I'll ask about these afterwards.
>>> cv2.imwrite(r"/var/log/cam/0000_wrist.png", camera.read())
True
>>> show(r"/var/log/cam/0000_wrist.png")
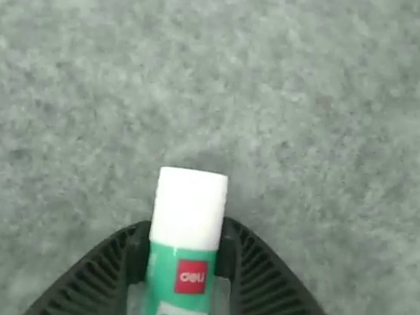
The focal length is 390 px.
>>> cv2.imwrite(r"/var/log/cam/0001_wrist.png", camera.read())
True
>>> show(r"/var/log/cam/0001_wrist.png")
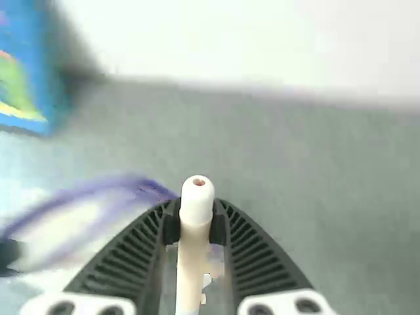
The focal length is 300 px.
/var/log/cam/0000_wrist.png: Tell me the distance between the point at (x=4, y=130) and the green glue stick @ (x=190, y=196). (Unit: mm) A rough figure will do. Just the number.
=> 62
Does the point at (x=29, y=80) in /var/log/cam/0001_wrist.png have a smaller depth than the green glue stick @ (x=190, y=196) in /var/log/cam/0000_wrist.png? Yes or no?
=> No.
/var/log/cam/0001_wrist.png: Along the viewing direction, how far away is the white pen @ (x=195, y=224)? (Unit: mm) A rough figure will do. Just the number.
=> 123
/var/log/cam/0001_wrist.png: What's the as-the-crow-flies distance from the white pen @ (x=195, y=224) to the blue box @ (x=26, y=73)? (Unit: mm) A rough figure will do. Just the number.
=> 506
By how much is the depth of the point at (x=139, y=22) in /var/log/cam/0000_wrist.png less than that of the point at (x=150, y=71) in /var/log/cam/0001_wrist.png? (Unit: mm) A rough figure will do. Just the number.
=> 412
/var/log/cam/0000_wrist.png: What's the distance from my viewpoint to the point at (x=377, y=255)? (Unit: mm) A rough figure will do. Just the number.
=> 132
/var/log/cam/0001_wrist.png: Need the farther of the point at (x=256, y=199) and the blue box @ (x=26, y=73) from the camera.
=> blue box @ (x=26, y=73)
